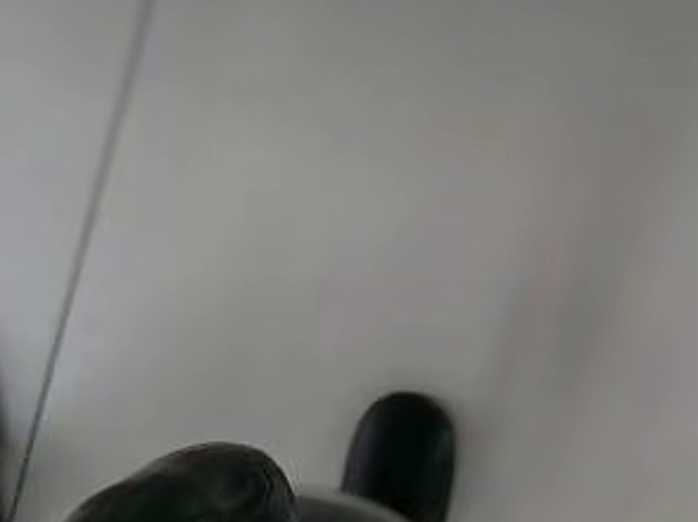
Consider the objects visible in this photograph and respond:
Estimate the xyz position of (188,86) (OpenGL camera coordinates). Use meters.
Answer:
(-0.102, 0.112, -0.652)

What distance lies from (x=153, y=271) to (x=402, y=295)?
0.16 m

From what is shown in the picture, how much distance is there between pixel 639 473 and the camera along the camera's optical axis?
60.1 centimetres

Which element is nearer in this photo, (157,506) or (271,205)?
(157,506)

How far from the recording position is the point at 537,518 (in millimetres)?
606

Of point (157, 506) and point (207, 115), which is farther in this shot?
point (207, 115)

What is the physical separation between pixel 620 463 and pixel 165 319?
1.035ft

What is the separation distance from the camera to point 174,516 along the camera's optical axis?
0.252 ft

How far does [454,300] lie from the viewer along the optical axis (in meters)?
0.62

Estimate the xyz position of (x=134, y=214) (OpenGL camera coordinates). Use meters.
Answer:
(-0.139, 0.029, -0.651)

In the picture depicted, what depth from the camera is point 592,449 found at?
1.984ft

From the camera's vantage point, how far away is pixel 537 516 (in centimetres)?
60.6

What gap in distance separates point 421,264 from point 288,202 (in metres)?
0.10

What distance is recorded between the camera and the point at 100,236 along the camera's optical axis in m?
0.65

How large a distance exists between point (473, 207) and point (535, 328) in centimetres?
8.9

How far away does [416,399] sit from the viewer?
24.07 inches

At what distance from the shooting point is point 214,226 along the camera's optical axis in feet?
2.11

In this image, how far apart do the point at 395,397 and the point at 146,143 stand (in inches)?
9.13

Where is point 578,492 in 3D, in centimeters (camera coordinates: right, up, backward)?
(15.0, -15.2, -60.4)

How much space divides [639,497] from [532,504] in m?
0.07
